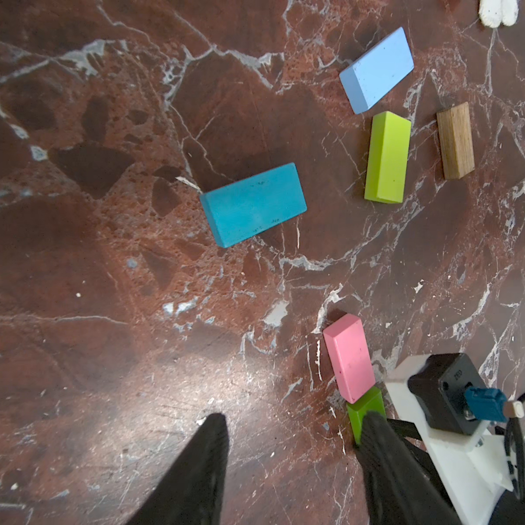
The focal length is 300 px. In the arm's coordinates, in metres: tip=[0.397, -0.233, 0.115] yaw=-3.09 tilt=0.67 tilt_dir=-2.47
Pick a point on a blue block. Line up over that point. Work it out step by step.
Blue block: pixel (260, 201)
Spot straight below the gripper: (205, 334)
Error right in the picture ≈ 0.030 m
Error up in the picture ≈ 0.076 m
Picture right, in the arm's axes = (cos(yaw), sin(yaw)) = (cos(-3.09), sin(-3.09)) = (-0.999, -0.052)
Picture up, in the arm's axes = (-sin(yaw), cos(yaw)) = (0.052, -0.999)
Move = error right × picture right + error up × picture up = 0.030 × (-0.999, -0.052) + 0.076 × (0.052, -0.999) = (-0.026, -0.077) m
New position = tip + move = (0.397, -0.233) + (-0.026, -0.077) = (0.371, -0.310) m
Length of the move = √((-0.026)² + (-0.077)²) = 0.081 m
Lined up already (within 0.02 m)? 0.081 ≥ 0.02, so no
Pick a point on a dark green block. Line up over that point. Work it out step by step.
Dark green block: pixel (365, 403)
Spot straight below the gripper: (205, 334)
Error right in the picture ≈ 0.123 m
Error up in the picture ≈ -0.073 m
Picture right, in the arm's axes = (cos(yaw), sin(yaw)) = (cos(-3.09), sin(-3.09)) = (-0.999, -0.052)
Picture up, in the arm's axes = (-sin(yaw), cos(yaw)) = (0.052, -0.999)
Move = error right × picture right + error up × picture up = 0.123 × (-0.999, -0.052) + (-0.073) × (0.052, -0.999) = (-0.127, 0.067) m
New position = tip + move = (0.397, -0.233) + (-0.127, 0.067) = (0.270, -0.166) m
Length of the move = √((-0.127)² + 0.067²) = 0.144 m
Lined up already (within 0.02 m)? 0.144 ≥ 0.02, so no
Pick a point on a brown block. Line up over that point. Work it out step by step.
Brown block: pixel (452, 121)
Spot straight below the gripper: (205, 334)
Error right in the picture ≈ 0.220 m
Error up in the picture ≈ 0.150 m
Picture right, in the arm's axes = (cos(yaw), sin(yaw)) = (cos(-3.09), sin(-3.09)) = (-0.999, -0.052)
Picture up, in the arm's axes = (-sin(yaw), cos(yaw)) = (0.052, -0.999)
Move = error right × picture right + error up × picture up = 0.220 × (-0.999, -0.052) + 0.150 × (0.052, -0.999) = (-0.212, -0.161) m
New position = tip + move = (0.397, -0.233) + (-0.212, -0.161) = (0.185, -0.394) m
Length of the move = √((-0.212)² + (-0.161)²) = 0.266 m
Lined up already (within 0.02 m)? 0.266 ≥ 0.02, so no
